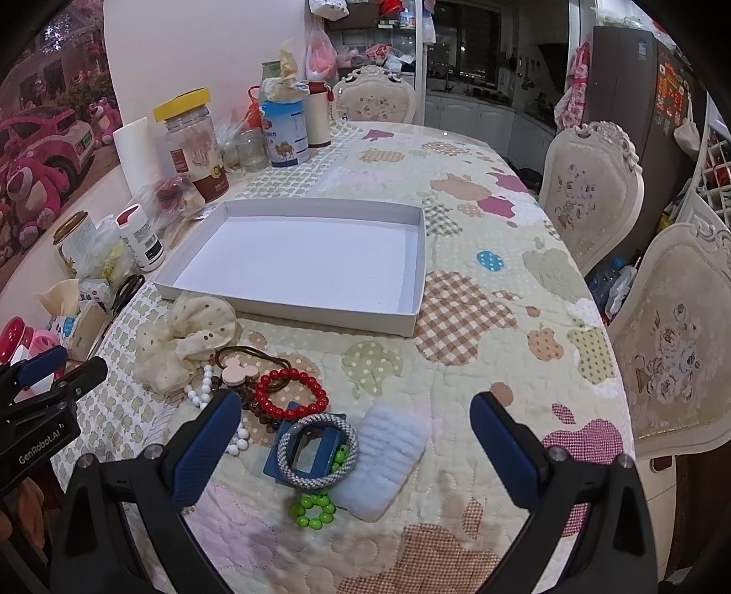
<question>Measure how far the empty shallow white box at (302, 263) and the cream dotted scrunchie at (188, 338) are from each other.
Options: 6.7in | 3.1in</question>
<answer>6.7in</answer>
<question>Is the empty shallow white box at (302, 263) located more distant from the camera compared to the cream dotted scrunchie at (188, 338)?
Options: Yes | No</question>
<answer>Yes</answer>
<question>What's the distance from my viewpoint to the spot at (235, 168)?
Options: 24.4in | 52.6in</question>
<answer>24.4in</answer>
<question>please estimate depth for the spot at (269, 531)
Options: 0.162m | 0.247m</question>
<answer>0.162m</answer>
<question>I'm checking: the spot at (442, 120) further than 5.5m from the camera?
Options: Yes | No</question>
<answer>No</answer>
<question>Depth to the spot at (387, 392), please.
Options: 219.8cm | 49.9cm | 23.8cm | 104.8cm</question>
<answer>23.8cm</answer>
